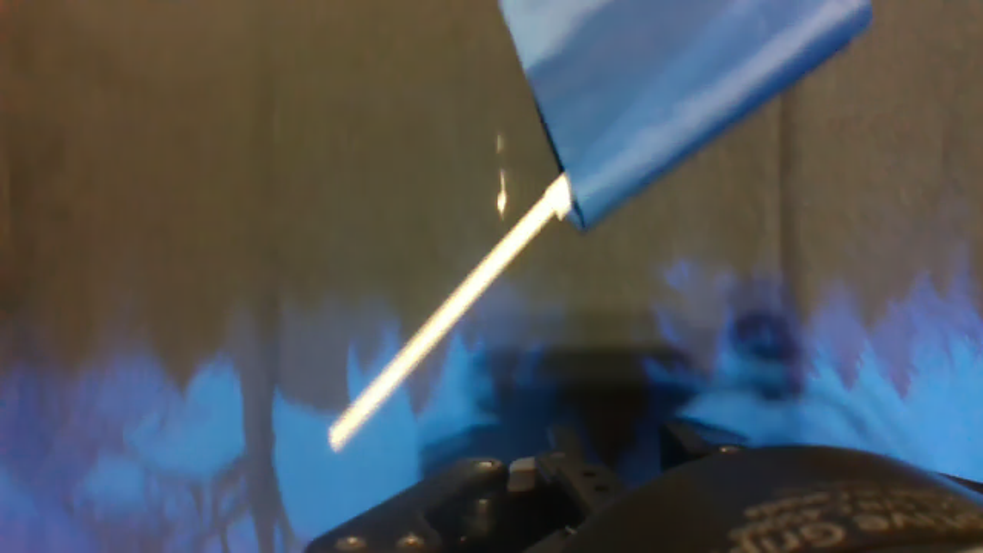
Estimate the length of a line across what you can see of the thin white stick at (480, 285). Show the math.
Real size ≈ 15.8 cm
Endpoints: (332, 448), (569, 188)
Size in the image = sqrt((569 - 332)^2 + (448 - 188)^2) = 352 px
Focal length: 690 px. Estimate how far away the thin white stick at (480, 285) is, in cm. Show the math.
Depth = focal length * real size / size in the image = 690 * 15.8 / 352 = 31.0 cm
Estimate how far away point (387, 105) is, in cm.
31.1
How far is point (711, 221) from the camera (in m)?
0.310
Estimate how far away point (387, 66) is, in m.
0.310
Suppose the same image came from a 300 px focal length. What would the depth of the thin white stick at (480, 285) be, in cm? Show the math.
Depth = focal length * real size / size in the image = 300 * 15.8 / 352 = 13.5 cm
